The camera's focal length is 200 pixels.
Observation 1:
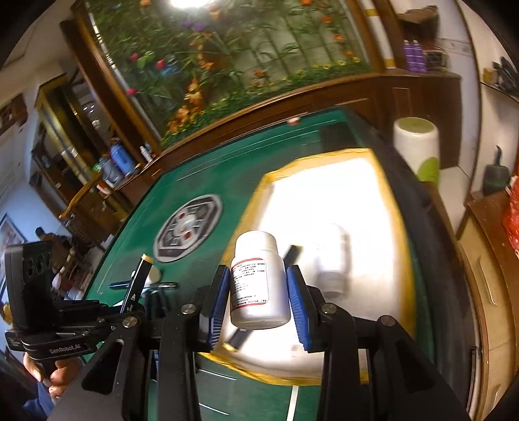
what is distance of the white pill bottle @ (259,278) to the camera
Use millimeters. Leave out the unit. 108
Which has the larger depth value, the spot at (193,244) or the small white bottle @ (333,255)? spot at (193,244)
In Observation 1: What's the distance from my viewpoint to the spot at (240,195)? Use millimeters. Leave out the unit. 401
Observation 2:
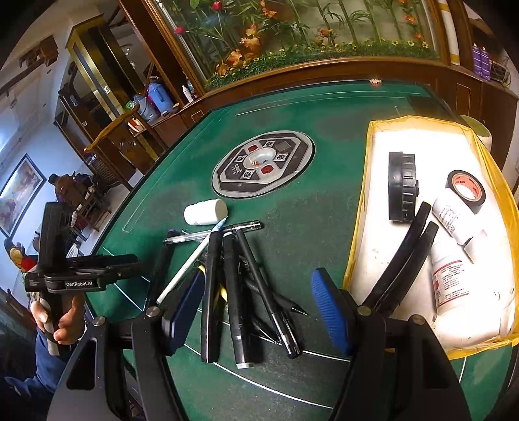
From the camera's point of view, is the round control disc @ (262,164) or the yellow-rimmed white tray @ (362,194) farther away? round control disc
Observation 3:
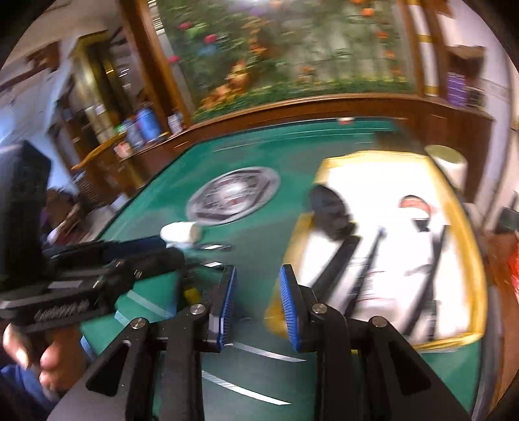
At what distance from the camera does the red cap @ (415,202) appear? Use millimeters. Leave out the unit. 208
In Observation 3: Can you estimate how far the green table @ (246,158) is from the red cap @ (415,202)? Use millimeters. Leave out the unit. 414
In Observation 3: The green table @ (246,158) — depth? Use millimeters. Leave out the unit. 512
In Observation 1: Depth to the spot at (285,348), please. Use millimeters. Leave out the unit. 161
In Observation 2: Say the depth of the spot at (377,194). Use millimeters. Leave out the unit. 201
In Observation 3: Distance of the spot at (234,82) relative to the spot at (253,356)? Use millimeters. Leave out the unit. 1502
